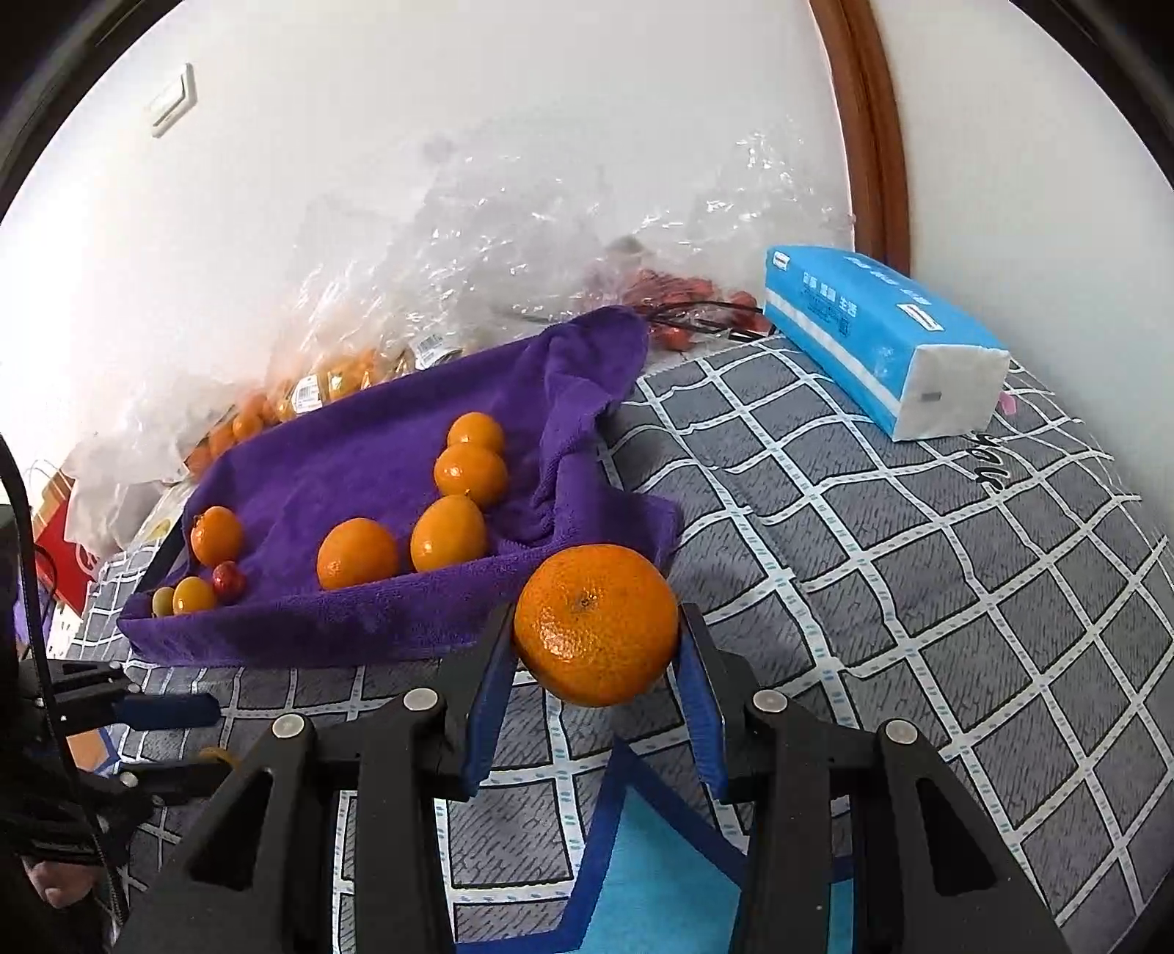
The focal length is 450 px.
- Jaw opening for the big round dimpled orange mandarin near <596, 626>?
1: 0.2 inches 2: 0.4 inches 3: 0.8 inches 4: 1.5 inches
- 4
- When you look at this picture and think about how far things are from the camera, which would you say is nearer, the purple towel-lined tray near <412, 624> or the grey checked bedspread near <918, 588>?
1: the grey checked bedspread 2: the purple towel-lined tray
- 1
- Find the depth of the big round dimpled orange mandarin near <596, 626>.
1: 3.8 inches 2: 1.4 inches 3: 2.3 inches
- 1
